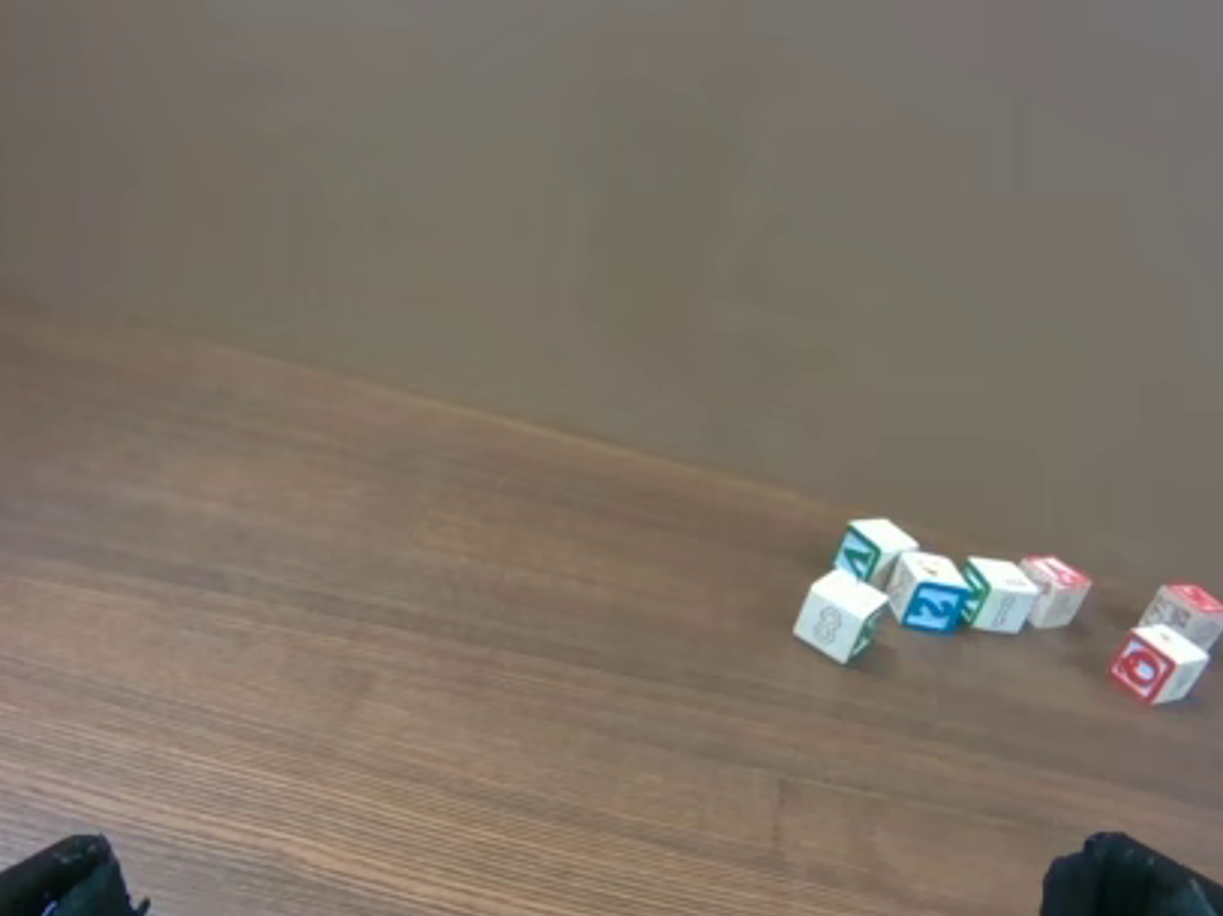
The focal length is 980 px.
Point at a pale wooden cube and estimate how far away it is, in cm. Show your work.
Position in the image: (845, 605)
Edge pixels: (818, 650), (860, 584)
Apparent size = √((860 - 818)² + (650 - 584)²) = 78 px
Physical size ≈ 3.8 cm
Distance = focal length × physical size / apparent size = 980 × 3.8 / 78 = 47.7 cm
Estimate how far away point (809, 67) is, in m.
0.520
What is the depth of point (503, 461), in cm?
57.5
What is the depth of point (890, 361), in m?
0.593
